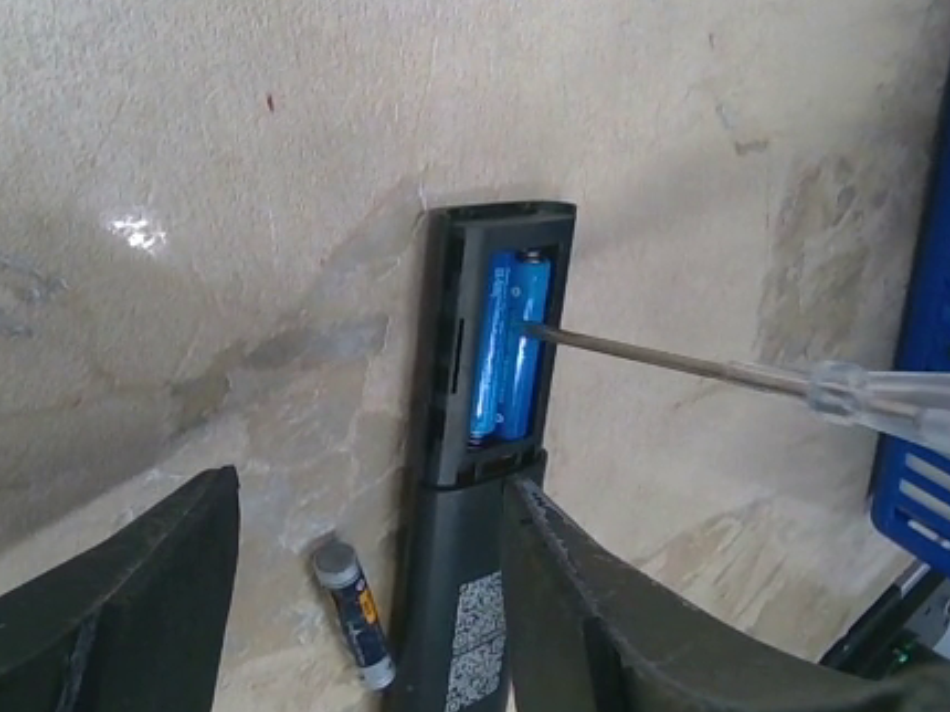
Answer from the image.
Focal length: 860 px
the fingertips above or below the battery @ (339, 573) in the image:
above
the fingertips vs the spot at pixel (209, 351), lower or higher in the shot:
lower
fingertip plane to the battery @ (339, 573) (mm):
8
